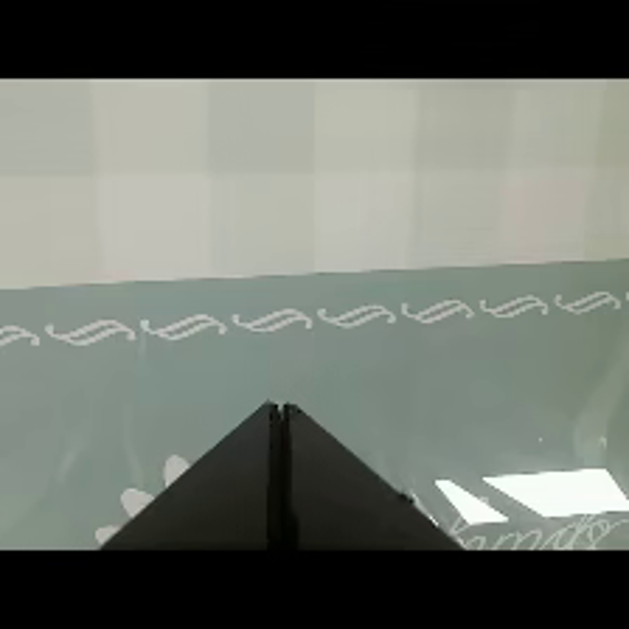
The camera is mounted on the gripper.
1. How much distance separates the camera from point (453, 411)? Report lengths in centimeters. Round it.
approximately 30 cm
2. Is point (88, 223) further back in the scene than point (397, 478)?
no
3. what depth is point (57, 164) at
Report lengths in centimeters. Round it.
approximately 24 cm
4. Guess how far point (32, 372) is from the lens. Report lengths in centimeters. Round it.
approximately 26 cm
